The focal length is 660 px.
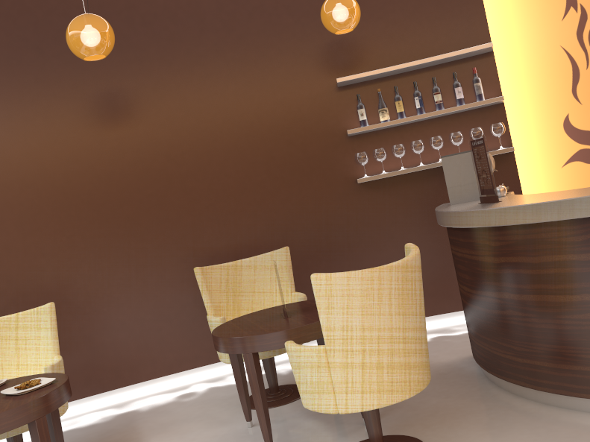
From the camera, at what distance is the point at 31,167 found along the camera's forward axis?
545cm

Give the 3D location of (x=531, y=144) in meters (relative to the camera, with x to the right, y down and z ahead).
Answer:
(2.25, -0.72, 6.21)

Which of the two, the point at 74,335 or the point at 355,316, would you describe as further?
the point at 74,335

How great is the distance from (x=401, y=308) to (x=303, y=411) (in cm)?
157

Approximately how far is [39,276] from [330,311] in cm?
334

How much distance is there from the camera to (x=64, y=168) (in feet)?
18.1

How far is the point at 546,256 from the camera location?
333 cm

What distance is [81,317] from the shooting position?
554 cm

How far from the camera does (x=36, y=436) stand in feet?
10.5

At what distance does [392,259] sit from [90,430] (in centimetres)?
279

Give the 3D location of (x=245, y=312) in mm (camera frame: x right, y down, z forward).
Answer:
(-376, 690, 5029)

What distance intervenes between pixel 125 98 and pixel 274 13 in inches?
58.8

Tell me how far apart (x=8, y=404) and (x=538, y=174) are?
492 cm

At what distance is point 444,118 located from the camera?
567 centimetres

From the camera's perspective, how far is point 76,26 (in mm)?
4086

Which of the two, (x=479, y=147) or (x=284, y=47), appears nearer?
(x=479, y=147)

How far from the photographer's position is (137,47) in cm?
566

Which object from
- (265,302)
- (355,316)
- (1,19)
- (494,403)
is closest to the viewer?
(355,316)

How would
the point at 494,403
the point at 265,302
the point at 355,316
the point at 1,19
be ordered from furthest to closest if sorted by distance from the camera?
1. the point at 1,19
2. the point at 265,302
3. the point at 494,403
4. the point at 355,316

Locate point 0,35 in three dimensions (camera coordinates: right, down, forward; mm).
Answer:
(-2402, -1516, 5404)

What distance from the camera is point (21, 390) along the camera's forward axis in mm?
3425

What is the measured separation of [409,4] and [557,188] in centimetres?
222

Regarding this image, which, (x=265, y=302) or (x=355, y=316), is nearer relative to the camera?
(x=355, y=316)
